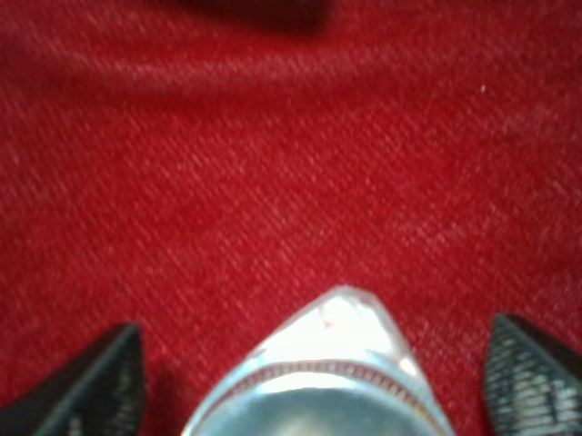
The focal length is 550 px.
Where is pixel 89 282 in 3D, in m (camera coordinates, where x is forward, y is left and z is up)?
(0.137, 0.050, -0.015)

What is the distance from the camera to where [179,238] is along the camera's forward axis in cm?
13.7

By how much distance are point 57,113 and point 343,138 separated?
0.074 meters

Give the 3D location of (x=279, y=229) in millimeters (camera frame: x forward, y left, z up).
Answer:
(136, 2, -2)

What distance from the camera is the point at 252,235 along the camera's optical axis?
0.136m

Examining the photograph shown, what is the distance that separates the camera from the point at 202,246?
13.7 centimetres

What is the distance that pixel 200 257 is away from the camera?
137mm

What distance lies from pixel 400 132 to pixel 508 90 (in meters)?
0.028

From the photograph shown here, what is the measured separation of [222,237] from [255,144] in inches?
0.98

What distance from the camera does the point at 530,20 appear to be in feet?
0.452

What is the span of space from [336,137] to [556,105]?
54 mm

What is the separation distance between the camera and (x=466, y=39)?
13.8cm

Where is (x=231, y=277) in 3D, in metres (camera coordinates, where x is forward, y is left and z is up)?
(0.136, 0.014, -0.014)

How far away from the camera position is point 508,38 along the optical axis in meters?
0.137

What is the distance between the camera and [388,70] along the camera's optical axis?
0.138 meters

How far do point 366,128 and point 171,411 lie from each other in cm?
8.4

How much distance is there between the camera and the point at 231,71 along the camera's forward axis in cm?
14.0

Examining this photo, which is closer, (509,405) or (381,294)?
(509,405)

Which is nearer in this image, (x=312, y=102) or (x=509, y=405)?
(x=509, y=405)

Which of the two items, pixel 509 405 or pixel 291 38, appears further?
pixel 291 38
